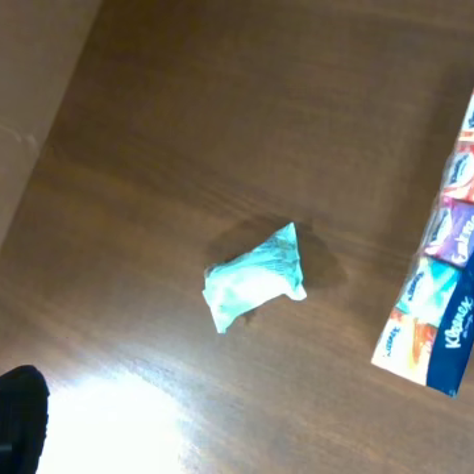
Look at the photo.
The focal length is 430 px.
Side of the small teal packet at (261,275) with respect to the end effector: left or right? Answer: left
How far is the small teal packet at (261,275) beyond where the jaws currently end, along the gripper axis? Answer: roughly 0.299 m
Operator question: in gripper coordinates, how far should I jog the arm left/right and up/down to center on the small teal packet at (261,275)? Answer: left: 0.025 m, down: 0.151 m
